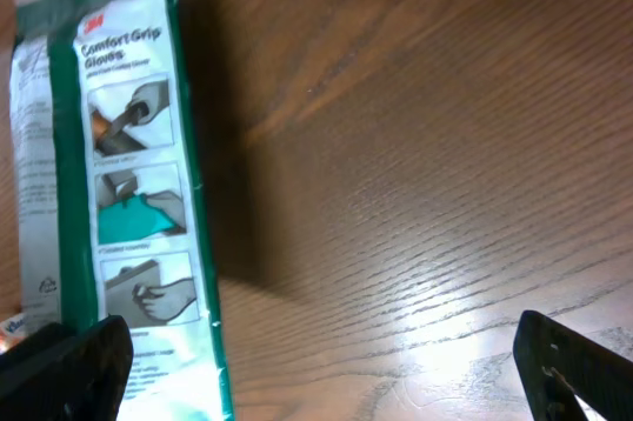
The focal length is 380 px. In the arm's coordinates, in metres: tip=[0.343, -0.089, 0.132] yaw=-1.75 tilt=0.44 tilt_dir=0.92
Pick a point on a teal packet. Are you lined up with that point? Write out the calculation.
Teal packet: pixel (117, 260)
Spot straight below the gripper: (412, 214)
Gap right in the picture ≈ -0.143 m
Gap up in the picture ≈ -0.021 m
Picture right, in the arm's axes = (cos(yaw), sin(yaw)) = (cos(-1.75), sin(-1.75)) = (-0.178, -0.984)
Picture up, in the arm's axes = (-sin(yaw), cos(yaw)) = (0.984, -0.178)
Move = gap right × picture right + gap up × picture up = -0.143 × (-0.178, -0.984) + (-0.021) × (0.984, -0.178) = (0.005, 0.144) m
Goal = tip + move = (0.343, -0.089) + (0.005, 0.144) = (0.348, 0.055) m
Length of the move = √(0.005² + 0.144²) = 0.144 m
Lined up (within 0.02 m)? 0.144 ≥ 0.02, so no
